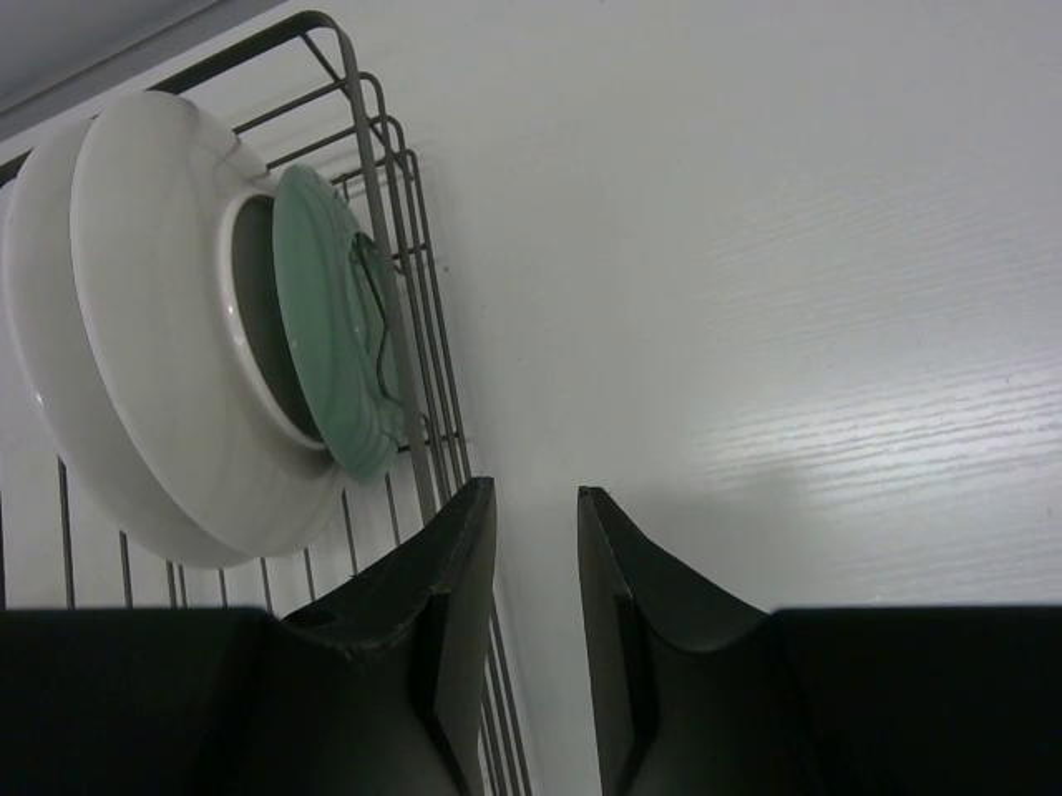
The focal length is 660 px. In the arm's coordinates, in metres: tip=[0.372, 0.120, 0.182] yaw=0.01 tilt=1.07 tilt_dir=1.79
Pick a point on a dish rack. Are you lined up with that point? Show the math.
Dish rack: at (395, 178)
Spot straight below the gripper: (673, 511)
Error right in the image ≈ -0.138 m
Error up in the image ≈ 0.184 m
Image right, in the arm's axes = (cos(yaw), sin(yaw)) = (cos(0.01), sin(0.01)) = (1.000, 0.010)
Image up, in the arm's axes = (-sin(yaw), cos(yaw)) = (-0.010, 1.000)
Move = error right × image right + error up × image up = -0.138 × (1.000, 0.010) + 0.184 × (-0.010, 1.000) = (-0.140, 0.183) m
New position = tip + move = (0.372, 0.120) + (-0.140, 0.183) = (0.232, 0.303) m
Distance to move = √((-0.140)² + 0.183²) = 0.230 m
Lined up (within 0.02 m)? 0.230 ≥ 0.02, so no
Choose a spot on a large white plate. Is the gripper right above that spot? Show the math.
Large white plate: at (163, 174)
Spot straight below the gripper: (673, 511)
Error right in the image ≈ -0.151 m
Error up in the image ≈ 0.123 m
Image right, in the arm's axes = (cos(yaw), sin(yaw)) = (cos(0.01), sin(0.01)) = (1.000, 0.010)
Image up, in the arm's axes = (-sin(yaw), cos(yaw)) = (-0.010, 1.000)
Move = error right × image right + error up × image up = -0.151 × (1.000, 0.010) + 0.123 × (-0.010, 1.000) = (-0.152, 0.121) m
New position = tip + move = (0.372, 0.120) + (-0.152, 0.121) = (0.220, 0.241) m
Distance to move = √((-0.152)² + 0.121²) = 0.194 m
Lined up (within 0.02 m)? 0.194 ≥ 0.02, so no
